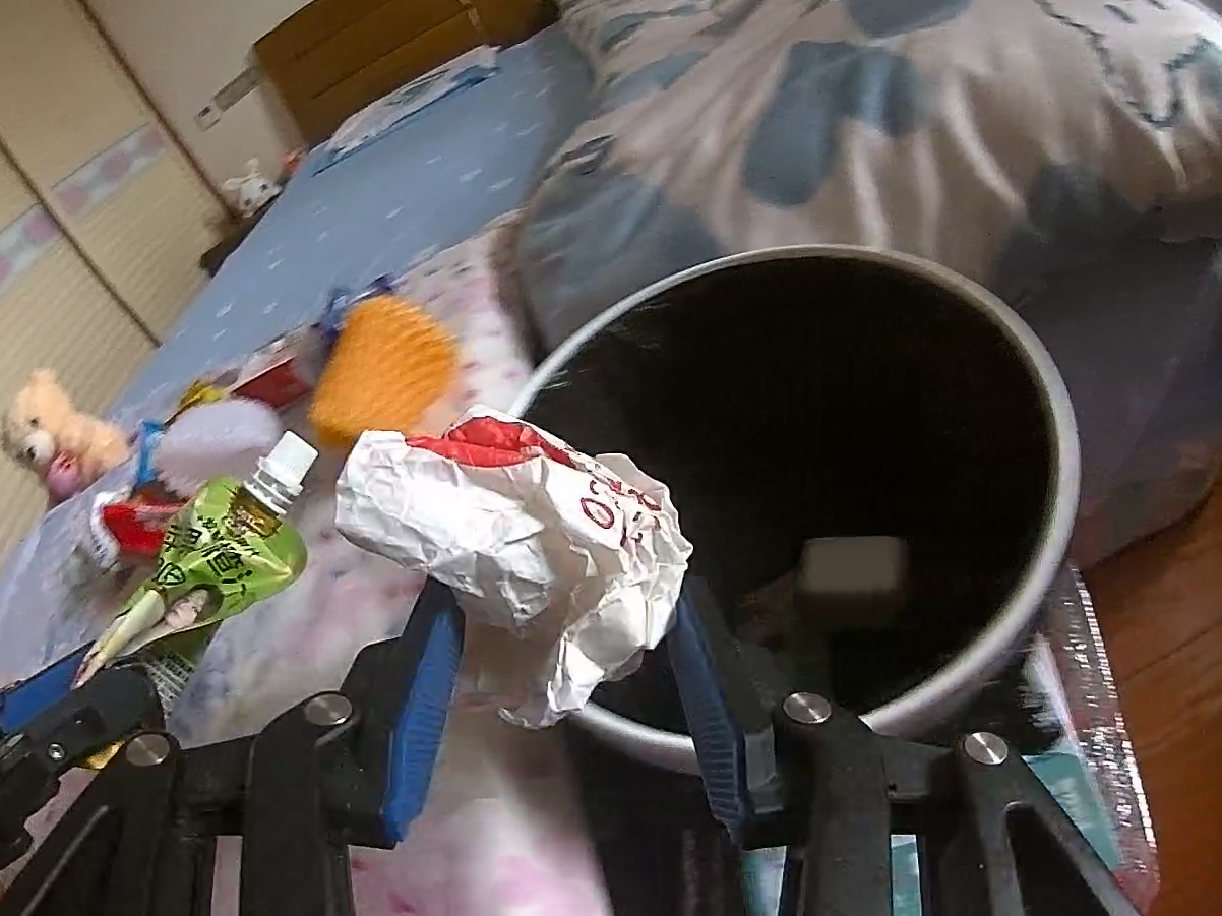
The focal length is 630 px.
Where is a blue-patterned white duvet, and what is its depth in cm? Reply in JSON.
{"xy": [1001, 105], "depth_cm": 22.8}
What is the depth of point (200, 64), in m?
1.952
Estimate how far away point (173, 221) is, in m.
2.119
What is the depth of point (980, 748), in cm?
6.1
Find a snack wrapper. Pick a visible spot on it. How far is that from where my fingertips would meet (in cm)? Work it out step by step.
Where the fingertips would meet: at (566, 601), depth ≈ 12.9 cm
Snack wrapper: at (555, 546), depth ≈ 10.6 cm
Ahead = object depth - fingertip depth = 10.6 - 12.9 = -2.3 cm
Right of the fingertips ≈ -0.2 cm
Down from the fingertips ≈ -1.6 cm
Total distance = √(ahead² + right² + down²) = √((-2.3)² + (-0.2)² + (-1.6)²) = 2.8 cm
